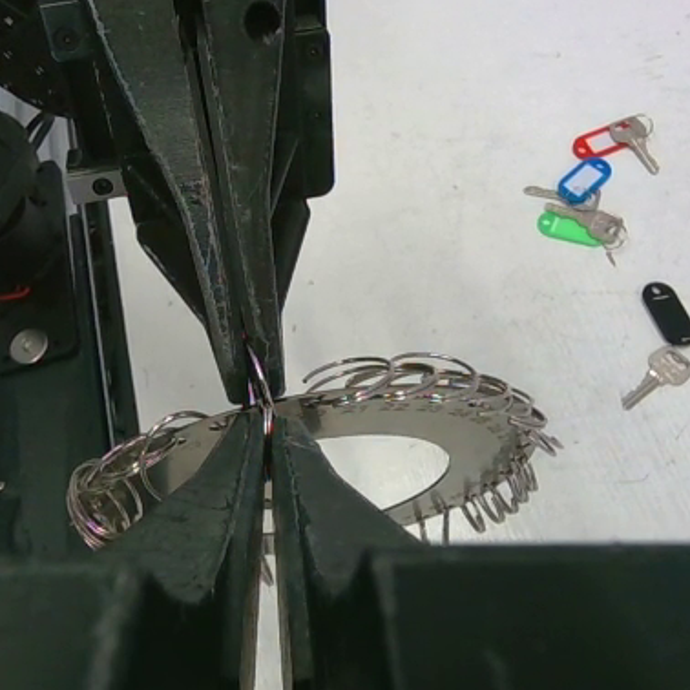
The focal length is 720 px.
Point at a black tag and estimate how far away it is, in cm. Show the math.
Location: (669, 311)
Endpoints: (651, 284), (686, 346)
Apparent span = √((686 − 651)² + (346 − 284)²) = 71 px
Real span ≈ 4.7 cm
Depth = focal length × real span ÷ apparent span = 720 × 4.7 ÷ 71 = 47.7 cm
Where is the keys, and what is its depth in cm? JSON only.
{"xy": [583, 181], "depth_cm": 52.3}
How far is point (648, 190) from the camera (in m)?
0.513
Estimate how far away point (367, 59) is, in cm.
62.6
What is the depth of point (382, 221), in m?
0.542
